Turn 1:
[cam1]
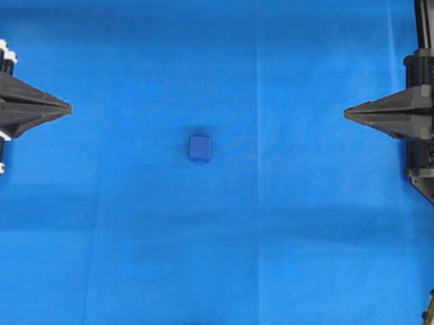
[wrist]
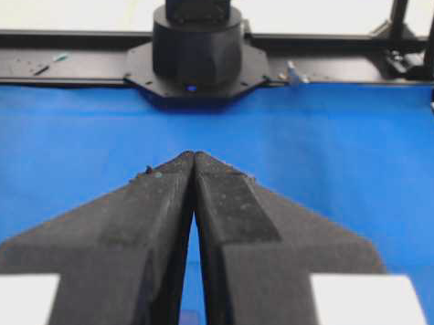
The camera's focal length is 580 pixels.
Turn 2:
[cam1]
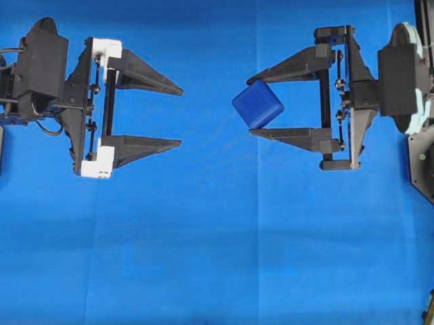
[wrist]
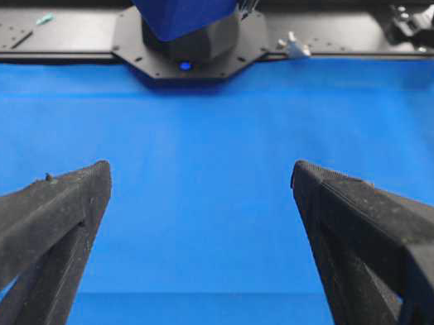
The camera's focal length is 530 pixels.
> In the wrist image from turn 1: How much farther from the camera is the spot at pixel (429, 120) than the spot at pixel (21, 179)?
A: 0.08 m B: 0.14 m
B: 0.14 m
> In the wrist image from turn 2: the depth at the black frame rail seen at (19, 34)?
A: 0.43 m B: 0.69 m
B: 0.69 m
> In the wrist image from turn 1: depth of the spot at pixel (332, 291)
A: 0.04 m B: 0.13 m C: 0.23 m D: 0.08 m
D: 0.08 m
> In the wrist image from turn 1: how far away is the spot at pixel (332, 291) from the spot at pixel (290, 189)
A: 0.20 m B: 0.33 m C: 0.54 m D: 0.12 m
C: 0.54 m
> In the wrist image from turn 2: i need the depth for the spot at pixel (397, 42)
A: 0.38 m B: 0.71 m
B: 0.71 m
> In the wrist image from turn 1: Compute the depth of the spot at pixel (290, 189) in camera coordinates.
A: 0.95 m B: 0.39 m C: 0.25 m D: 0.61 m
D: 0.61 m
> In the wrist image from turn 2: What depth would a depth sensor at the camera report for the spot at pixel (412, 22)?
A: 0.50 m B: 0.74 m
B: 0.74 m
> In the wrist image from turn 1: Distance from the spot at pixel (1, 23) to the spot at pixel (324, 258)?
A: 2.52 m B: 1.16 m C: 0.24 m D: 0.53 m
A: 2.52 m
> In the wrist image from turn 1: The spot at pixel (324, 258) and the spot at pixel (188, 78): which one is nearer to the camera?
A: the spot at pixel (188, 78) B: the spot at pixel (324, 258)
B: the spot at pixel (324, 258)
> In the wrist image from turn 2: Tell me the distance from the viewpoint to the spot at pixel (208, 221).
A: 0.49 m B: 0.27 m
A: 0.49 m
